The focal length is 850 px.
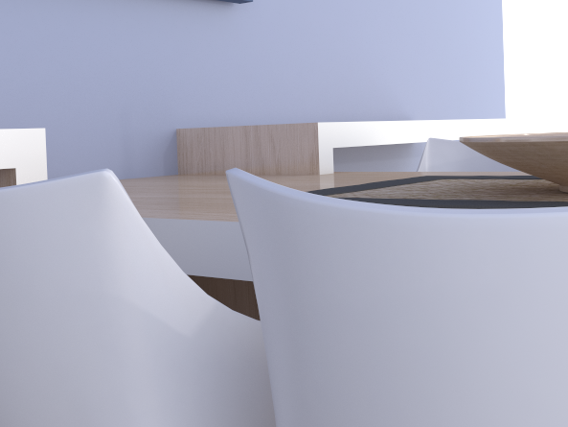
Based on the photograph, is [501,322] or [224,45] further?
[224,45]

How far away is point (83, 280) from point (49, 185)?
3.6 inches

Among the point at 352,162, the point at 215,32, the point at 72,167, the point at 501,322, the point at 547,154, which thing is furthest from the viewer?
the point at 352,162

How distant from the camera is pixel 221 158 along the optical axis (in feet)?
7.09

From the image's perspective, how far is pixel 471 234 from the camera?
47 cm

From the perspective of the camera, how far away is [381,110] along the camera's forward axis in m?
3.08

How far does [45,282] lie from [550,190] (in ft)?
2.53

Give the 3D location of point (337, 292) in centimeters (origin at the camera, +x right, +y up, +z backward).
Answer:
(3, -5, -56)

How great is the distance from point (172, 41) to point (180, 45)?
29mm

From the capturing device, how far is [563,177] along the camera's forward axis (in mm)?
1117

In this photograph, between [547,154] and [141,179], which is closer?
[547,154]

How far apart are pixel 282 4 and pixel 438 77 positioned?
1.05 metres

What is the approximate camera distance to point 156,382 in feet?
2.64

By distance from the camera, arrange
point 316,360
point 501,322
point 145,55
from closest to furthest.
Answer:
point 501,322 → point 316,360 → point 145,55

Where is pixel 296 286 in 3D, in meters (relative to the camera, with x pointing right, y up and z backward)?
(0.01, -0.05, -0.59)

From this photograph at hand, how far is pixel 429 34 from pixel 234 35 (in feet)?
3.94

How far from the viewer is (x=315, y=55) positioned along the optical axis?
274 centimetres

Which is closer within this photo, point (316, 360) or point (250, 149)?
point (316, 360)

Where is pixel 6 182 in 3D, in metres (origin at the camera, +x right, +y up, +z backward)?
(-0.44, 0.05, -1.34)

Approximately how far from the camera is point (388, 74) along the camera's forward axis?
3.11 metres

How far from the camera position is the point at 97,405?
0.81 m

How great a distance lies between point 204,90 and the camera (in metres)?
2.33

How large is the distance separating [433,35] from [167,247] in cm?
256
